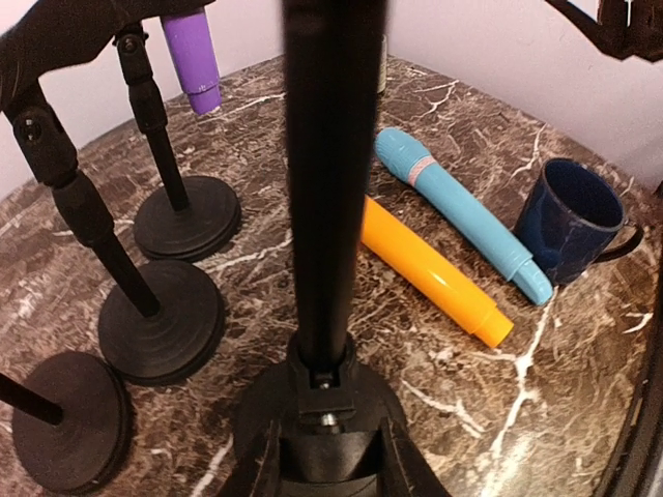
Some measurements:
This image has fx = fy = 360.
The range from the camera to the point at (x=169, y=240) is 294 mm.
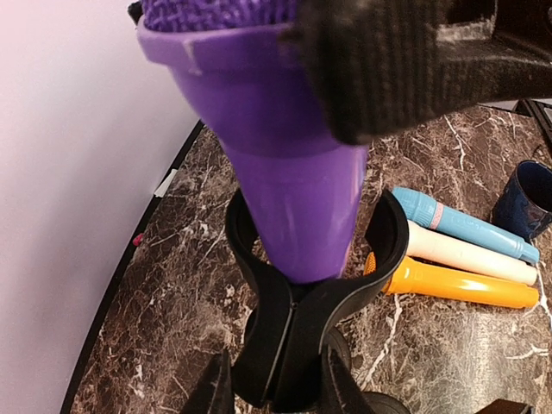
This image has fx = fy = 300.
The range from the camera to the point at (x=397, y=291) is 295 mm.
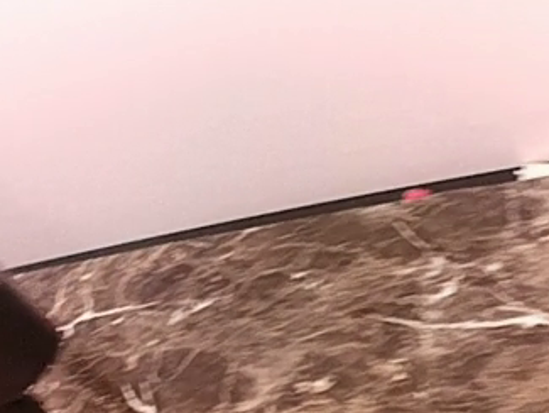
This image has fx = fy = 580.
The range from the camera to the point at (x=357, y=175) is 515 mm.
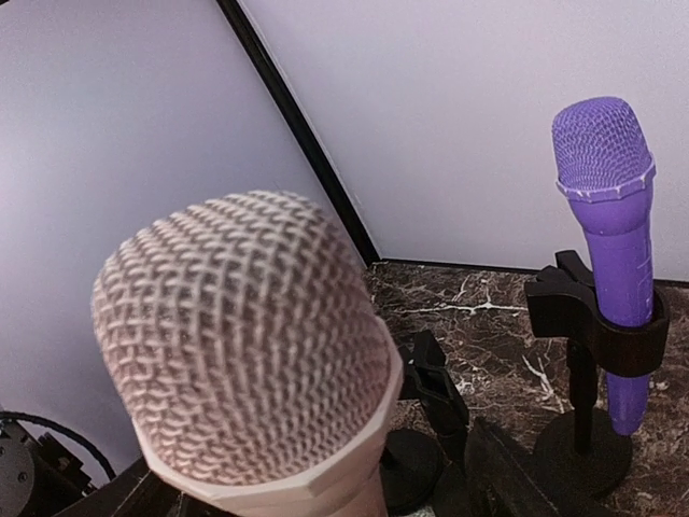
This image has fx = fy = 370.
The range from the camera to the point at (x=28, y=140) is 472 mm.
